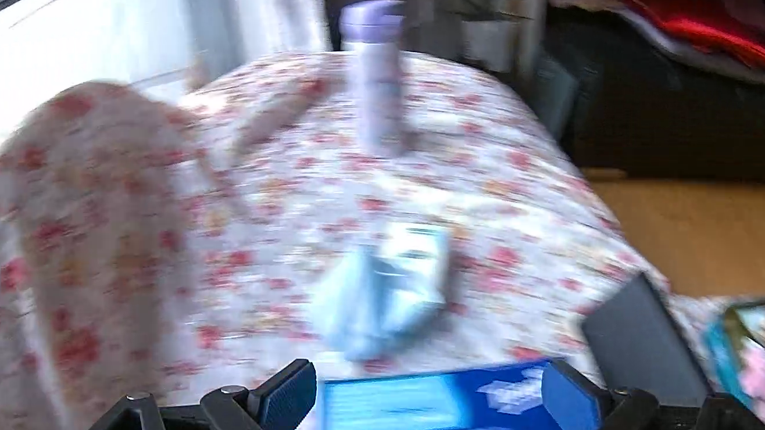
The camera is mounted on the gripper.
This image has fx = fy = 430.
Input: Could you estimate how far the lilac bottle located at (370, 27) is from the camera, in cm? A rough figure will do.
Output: 38
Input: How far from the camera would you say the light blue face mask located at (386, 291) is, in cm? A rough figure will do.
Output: 30
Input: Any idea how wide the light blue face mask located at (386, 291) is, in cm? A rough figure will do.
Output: 7
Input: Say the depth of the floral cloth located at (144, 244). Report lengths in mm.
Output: 337
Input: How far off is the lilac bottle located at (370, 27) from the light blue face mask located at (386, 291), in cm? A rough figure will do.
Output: 27
